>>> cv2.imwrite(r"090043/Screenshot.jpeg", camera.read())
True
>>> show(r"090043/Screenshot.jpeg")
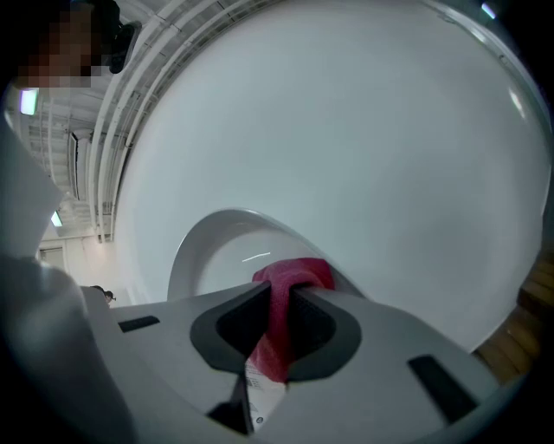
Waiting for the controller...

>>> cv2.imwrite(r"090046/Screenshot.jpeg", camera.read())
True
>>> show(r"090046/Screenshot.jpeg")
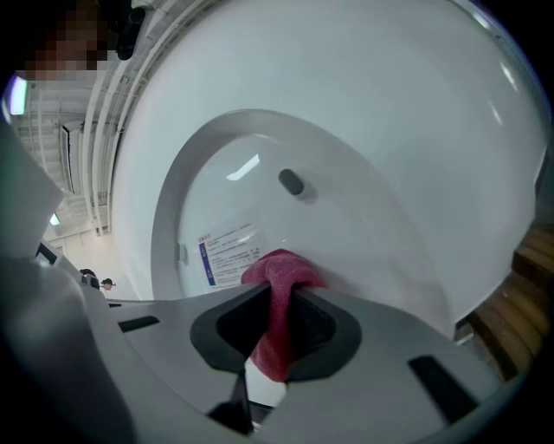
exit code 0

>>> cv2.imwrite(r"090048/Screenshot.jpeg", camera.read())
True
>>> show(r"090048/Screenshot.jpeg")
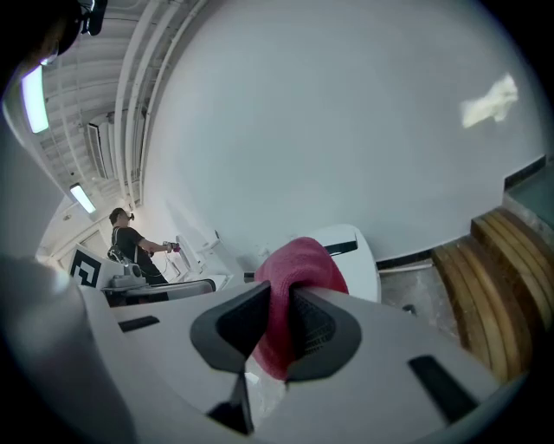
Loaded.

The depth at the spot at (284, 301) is 8.9cm.
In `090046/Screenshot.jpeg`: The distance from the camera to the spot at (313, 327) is 6.7cm.
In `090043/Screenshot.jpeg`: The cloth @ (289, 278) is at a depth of 9.9cm.
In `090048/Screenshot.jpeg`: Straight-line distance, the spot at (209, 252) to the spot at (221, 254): 10.1cm.
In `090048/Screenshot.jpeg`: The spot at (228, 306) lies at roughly 6.1cm from the camera.
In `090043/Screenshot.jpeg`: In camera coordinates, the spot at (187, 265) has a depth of 20.9cm.
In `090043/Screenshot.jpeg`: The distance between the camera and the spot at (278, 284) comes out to 9.7cm.
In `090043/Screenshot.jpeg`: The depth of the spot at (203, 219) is 18.1cm.
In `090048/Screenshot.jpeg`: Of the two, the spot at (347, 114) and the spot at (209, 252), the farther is the spot at (209, 252).
